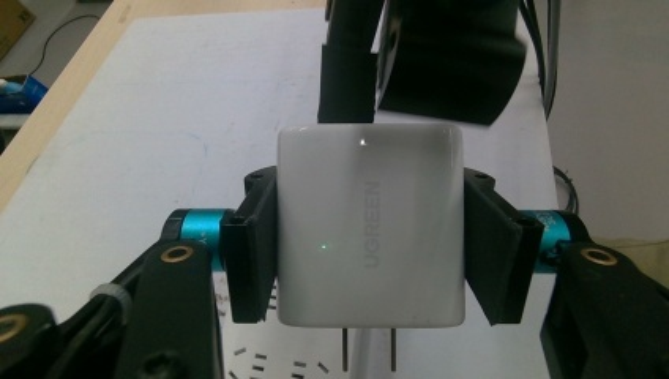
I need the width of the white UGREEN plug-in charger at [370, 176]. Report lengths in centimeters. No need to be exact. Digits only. 5
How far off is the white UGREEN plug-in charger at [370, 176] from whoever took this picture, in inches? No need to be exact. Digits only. 3
